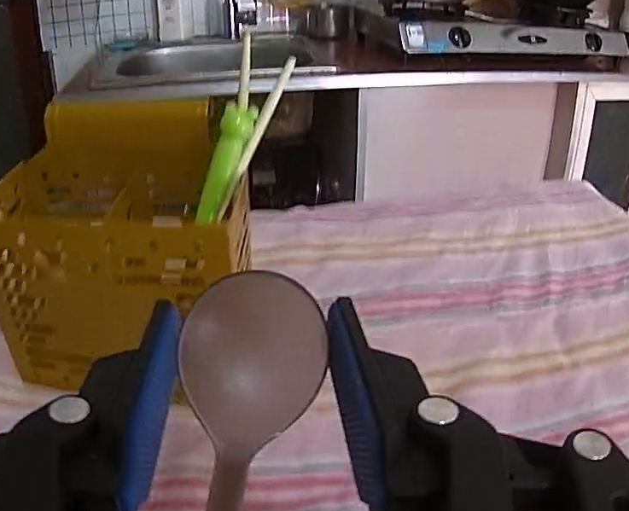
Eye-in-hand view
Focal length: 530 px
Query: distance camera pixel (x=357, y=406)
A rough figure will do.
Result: Roughly 0.09 m from the viewpoint.
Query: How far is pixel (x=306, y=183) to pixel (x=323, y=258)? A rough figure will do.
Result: Roughly 1.06 m in a straight line.
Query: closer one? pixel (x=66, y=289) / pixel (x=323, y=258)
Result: Closer: pixel (x=66, y=289)
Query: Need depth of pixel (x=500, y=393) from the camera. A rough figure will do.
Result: Around 0.31 m.
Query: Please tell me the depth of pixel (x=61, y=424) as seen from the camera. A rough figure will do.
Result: 0.07 m, roughly.
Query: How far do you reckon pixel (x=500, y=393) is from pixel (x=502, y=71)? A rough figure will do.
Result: About 0.94 m apart.
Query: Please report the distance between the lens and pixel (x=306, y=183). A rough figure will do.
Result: Approximately 1.47 m.
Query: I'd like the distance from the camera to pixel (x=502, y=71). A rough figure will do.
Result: I'd estimate 1.06 m.
